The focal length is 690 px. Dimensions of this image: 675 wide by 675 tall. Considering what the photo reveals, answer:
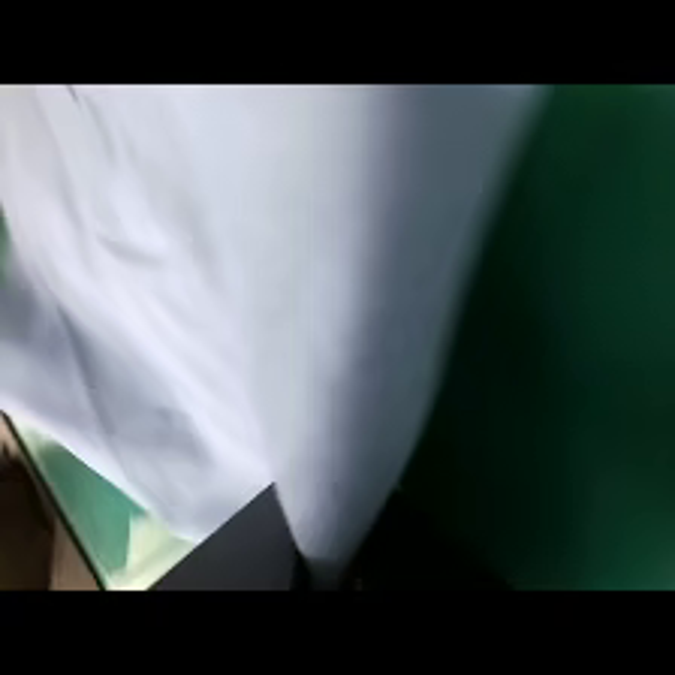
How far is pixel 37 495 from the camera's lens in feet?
1.847

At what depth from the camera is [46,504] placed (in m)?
0.549

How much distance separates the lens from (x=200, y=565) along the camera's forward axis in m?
0.110

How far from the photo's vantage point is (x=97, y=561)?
478mm

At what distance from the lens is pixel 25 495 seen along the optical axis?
1.870 feet

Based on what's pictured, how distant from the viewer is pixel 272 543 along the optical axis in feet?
0.392

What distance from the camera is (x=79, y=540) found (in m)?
0.500

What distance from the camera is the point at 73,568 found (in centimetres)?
53.1

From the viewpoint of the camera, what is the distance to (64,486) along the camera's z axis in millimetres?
493
